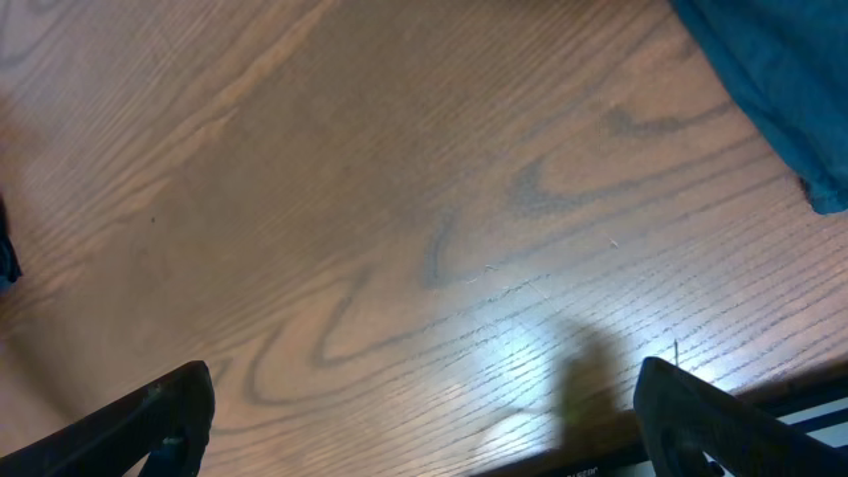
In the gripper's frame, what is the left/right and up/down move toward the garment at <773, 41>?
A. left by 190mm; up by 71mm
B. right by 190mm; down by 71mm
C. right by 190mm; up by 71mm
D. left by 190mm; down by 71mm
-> C
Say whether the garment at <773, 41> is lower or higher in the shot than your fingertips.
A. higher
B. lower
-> A
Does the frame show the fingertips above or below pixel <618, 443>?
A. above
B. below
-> A
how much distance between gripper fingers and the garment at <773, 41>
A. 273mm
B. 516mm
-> A
